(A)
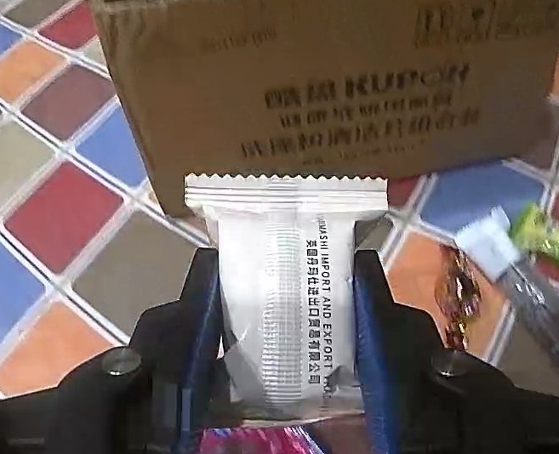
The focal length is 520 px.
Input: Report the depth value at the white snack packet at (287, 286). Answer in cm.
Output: 10.7
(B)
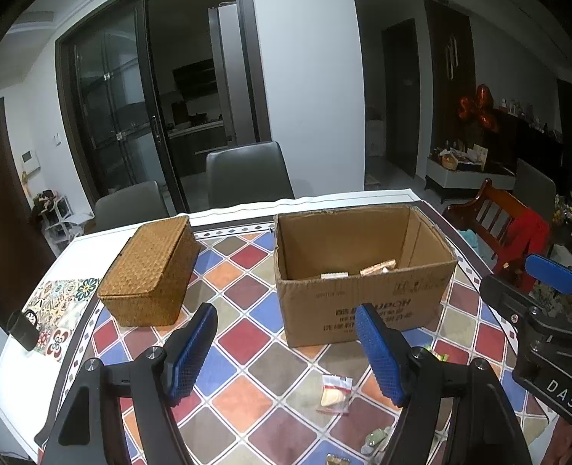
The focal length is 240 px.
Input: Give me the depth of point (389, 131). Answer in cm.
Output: 309.2
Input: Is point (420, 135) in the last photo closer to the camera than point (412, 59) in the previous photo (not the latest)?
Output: No.
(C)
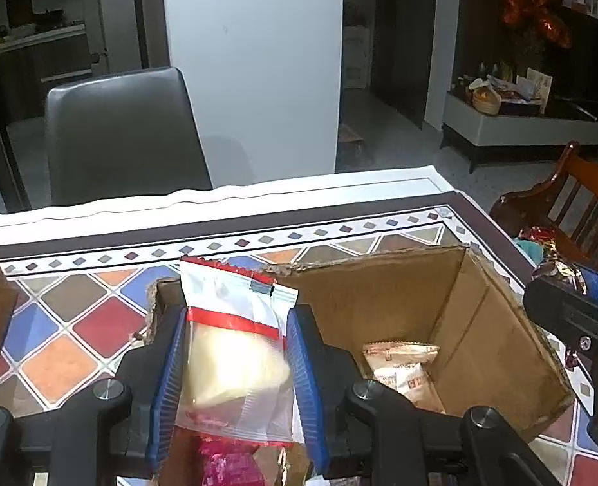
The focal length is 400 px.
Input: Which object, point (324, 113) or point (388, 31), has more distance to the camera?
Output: point (388, 31)
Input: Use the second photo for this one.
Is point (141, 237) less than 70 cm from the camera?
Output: Yes.
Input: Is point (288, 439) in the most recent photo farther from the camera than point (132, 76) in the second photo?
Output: No.
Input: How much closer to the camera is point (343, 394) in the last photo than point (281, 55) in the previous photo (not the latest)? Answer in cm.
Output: 97.4
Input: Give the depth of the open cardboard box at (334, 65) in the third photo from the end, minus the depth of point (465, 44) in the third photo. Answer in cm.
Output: -190.2
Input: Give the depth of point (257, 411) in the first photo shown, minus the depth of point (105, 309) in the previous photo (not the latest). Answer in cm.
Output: -31.2
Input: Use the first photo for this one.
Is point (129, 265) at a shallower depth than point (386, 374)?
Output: No.
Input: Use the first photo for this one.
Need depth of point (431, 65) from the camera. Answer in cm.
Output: 23.2
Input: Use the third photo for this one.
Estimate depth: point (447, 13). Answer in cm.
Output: 212.2
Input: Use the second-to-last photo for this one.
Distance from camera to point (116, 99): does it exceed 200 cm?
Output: No.
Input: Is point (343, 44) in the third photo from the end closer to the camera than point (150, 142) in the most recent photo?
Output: Yes.
